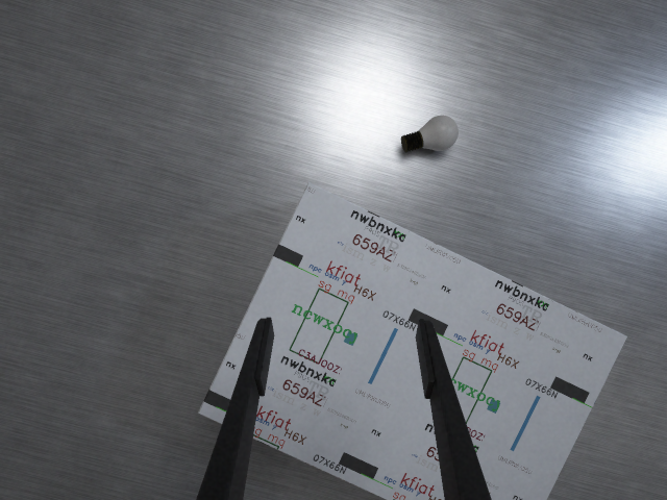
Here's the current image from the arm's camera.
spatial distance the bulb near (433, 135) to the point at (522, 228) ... 111 mm
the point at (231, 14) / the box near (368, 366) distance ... 294 mm
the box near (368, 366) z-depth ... 251 mm
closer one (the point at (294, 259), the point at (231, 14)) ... the point at (294, 259)
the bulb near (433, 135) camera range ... 317 mm
